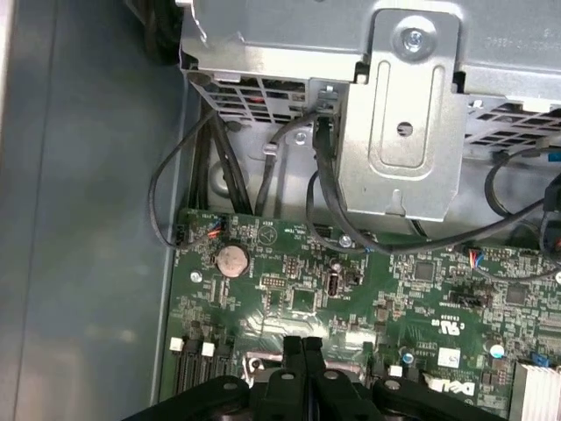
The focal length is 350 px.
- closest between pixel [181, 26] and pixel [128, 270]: Pixel [181, 26]
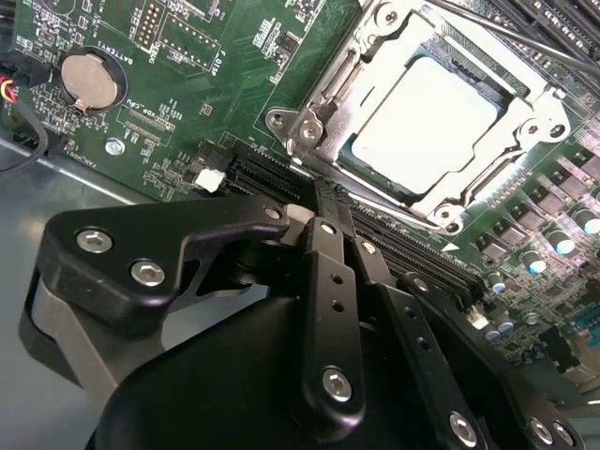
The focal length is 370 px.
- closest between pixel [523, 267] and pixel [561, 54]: Pixel [561, 54]
